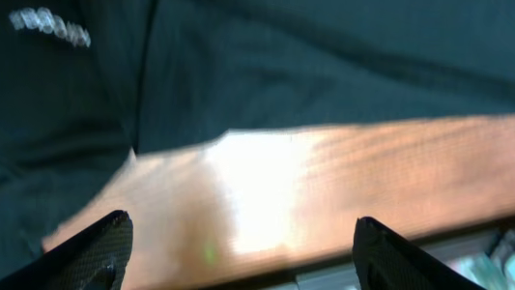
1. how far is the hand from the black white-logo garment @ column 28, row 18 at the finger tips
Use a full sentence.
The black white-logo garment is located 16.5 centimetres from the end effector's fingertips.
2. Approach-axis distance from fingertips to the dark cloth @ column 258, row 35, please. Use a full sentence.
Looking down the gripper's axis, the fingertips are behind the dark cloth @ column 258, row 35 by 15.2 centimetres.
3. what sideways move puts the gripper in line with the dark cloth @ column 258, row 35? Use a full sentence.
Relative to the jaws, the side-to-side position of the dark cloth @ column 258, row 35 is 1.0 centimetres right.
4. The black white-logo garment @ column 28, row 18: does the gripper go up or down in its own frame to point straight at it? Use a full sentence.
To aim directly at the black white-logo garment @ column 28, row 18, the end effector must shift, in its own frame, up.
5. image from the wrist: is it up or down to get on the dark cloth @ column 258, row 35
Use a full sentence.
For the jaws to point directly at the dark cloth @ column 258, row 35, the camera frame direction is up.
